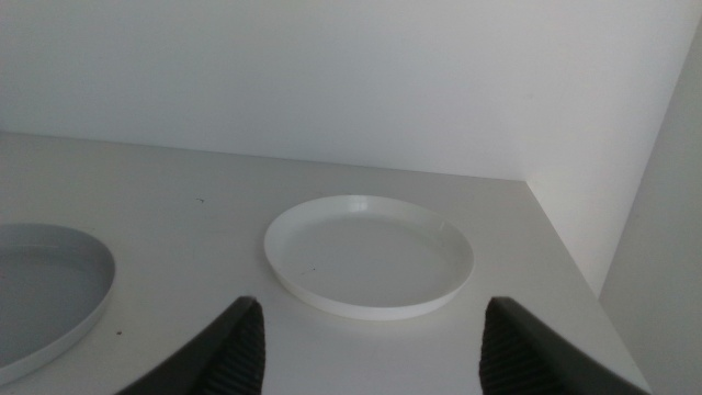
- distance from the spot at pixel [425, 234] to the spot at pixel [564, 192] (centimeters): 26.2
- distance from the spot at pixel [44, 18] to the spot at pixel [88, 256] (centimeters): 36.3
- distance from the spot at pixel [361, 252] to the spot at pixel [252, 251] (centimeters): 10.0
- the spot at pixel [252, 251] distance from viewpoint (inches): 17.8
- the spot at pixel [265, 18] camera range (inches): 23.0
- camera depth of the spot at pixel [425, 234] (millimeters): 498
